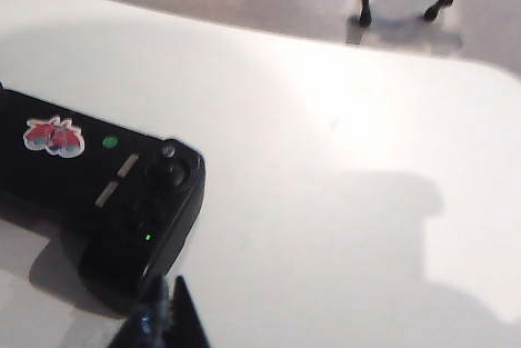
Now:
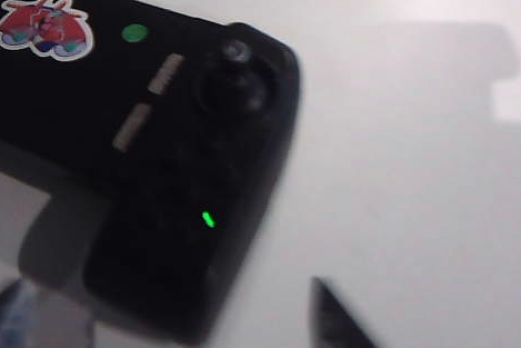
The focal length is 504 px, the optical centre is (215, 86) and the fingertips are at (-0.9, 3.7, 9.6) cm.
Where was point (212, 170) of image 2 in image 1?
[152, 214]
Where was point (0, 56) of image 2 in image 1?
[26, 153]
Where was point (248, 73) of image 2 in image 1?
[175, 165]
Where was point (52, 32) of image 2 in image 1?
[59, 140]
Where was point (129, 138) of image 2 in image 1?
[104, 200]
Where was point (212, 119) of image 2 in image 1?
[154, 189]
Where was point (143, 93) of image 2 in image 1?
[114, 176]
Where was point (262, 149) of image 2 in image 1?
[180, 204]
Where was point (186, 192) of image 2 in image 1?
[137, 224]
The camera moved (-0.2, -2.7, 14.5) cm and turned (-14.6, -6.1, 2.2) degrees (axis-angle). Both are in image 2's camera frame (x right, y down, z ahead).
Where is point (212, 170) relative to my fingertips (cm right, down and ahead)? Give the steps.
In image 1: (152, 214)
Lens distortion: small
Without the rotation = (152, 214) rotated by (14.6, 6.1, -2.2) degrees = (210, 84)
Parallax in y = 84 − 170 = -86 px
Pixels from centre = 84 − 86 = -2 px
Depth = (focal length × move down − pixels from centre × move ahead) / parallax = (504 × (-2.7) − (-2) × 14.5) / (-86) = (-1360.8 − (-29)) / (-86) = -1331.8 / (-86) = 15.5 cm
Right of the camera = (x − centre x) × depth / focal length = (212 − 215) × 15.5 / 504 = -0.1 cm
Down from the camera = (y − centre y) × depth / focal length = (170 − 86) × 15.5 / 504 = 2.6 cm
Offset = (right, down, depth) − fingertips = (-0.1, 2.6, 15.5) − (-0.9, 3.7, 9.6) = (0.8, -1.1, 5.9) cm
Would closing now pinch that exact spot? no
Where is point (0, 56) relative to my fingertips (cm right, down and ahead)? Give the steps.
In image 1: (26, 153)
Lens distortion: small
Without the rotation = (26, 153) rotated by (14.6, 6.1, -2.2) degrees = (86, 30)
Parallax in x = 86 − 0 = 86 px
Pixels from centre = 86 − 215 = -129 px
Depth = (focal length × move right − pixels from centre × move ahead) / parallax = (504 × (-0.2) − (-129) × 14.5) / 86 = (-100.8 − (-1870.5)) / 86 = 1769.7 / 86 = 20.6 cm
Right of the camera = (x − centre x) × depth / focal length = (0 − 215) × 20.6 / 504 = -8.8 cm
Down from the camera = (y − centre y) × depth / focal length = (56 − 86) × 20.6 / 504 = -1.2 cm
Offset = (right, down, depth) − fingertips = (-8.8, -1.2, 20.6) − (-0.9, 3.7, 9.6) = (-7.9, -4.9, 11.0) cm
Would closing now pinch that exact spot? no
